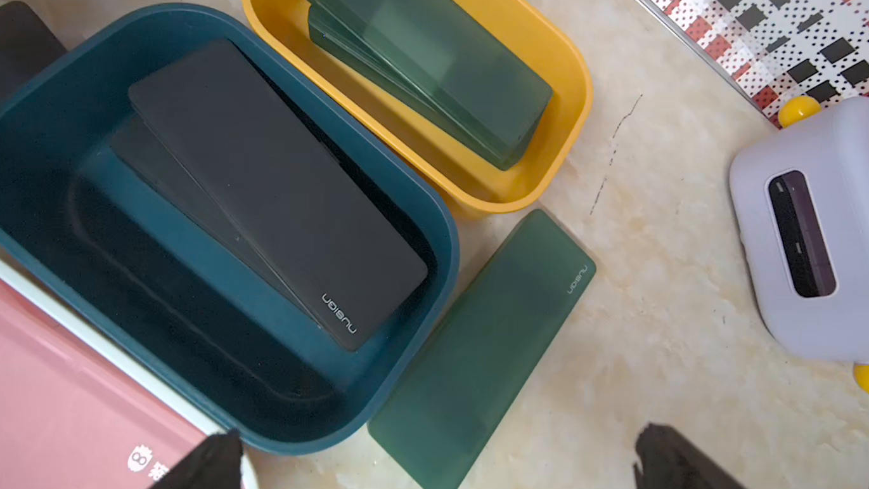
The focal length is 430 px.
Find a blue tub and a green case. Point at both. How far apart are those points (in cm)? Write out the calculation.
Blue tub: pixel (57, 201), depth ≈ 26.6 cm
Green case: pixel (433, 425), depth ≈ 27.7 cm
Difference across the image ≈ 27.1 cm
Depth difference = 27.7 - 26.6 = 1.1 cm
Total distance = √(difference across the image² + depth difference²) = √(27.1² + 1.1²) = 27.1 cm
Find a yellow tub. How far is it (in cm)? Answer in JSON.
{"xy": [501, 185], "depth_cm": 36.1}
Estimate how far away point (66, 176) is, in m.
0.271
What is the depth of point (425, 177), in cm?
28.9
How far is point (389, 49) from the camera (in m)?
0.317
